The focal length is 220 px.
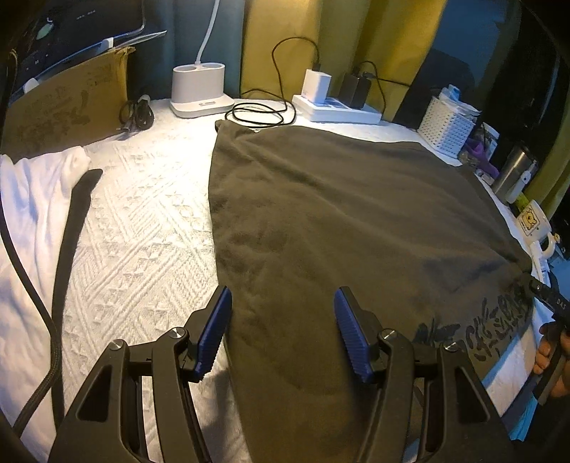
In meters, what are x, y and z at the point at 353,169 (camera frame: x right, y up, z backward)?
(0.086, 0.081, -0.250)

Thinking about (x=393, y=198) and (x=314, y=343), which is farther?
(x=393, y=198)

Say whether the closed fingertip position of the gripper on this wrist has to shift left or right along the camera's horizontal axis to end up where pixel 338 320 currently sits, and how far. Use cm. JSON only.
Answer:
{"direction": "right", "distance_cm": 2.9}

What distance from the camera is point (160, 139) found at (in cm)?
23.1

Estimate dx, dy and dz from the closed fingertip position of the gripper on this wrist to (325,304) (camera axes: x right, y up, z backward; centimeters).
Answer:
(2.6, -0.9, -0.1)

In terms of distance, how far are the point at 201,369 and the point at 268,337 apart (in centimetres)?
5.4

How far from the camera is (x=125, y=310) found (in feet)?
0.373

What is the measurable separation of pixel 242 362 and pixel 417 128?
61.1 cm

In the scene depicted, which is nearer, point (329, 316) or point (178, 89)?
point (329, 316)

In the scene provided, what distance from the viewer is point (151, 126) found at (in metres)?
0.250

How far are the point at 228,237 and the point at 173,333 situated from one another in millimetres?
82

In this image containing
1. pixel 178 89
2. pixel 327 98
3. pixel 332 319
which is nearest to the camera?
pixel 332 319

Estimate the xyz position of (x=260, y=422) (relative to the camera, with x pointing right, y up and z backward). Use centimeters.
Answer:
(-1.2, -9.8, -8.4)

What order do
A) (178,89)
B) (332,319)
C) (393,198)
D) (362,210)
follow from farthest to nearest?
(178,89) → (393,198) → (362,210) → (332,319)

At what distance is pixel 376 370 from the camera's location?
2.40 inches

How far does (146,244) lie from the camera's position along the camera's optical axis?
14.6 cm

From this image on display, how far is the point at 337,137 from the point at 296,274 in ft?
0.696

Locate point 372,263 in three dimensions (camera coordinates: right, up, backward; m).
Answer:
(0.069, -0.021, -0.159)

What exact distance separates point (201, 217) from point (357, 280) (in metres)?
0.133

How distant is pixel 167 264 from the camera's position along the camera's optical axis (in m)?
0.142

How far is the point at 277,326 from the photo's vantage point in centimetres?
11.8

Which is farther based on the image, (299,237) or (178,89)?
(178,89)

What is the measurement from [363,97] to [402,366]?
436 millimetres

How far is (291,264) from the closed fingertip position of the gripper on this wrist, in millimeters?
22

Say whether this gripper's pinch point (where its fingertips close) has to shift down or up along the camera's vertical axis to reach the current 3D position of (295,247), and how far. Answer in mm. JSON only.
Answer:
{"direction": "up", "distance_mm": 27}

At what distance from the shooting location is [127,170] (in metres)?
0.189

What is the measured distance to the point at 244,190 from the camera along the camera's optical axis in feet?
0.566
